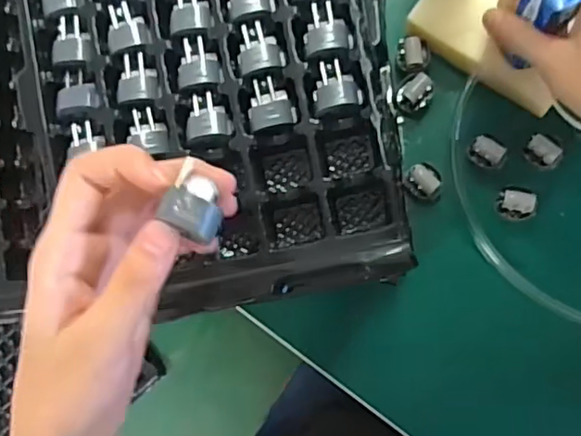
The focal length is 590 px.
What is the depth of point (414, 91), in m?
0.42
